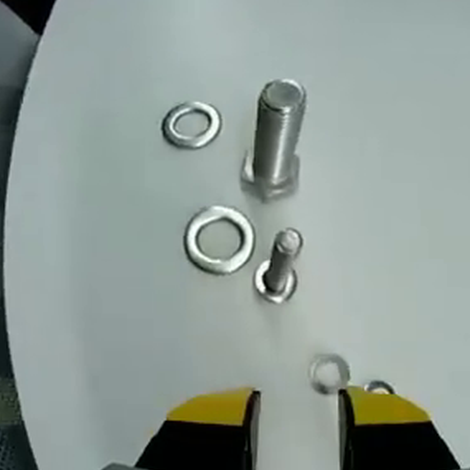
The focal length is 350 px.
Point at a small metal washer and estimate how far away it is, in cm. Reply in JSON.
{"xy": [210, 215], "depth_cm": 17.8}
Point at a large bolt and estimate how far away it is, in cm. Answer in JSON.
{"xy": [271, 162], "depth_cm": 16.1}
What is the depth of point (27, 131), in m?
0.190
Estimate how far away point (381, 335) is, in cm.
16.7
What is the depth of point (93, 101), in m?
0.203
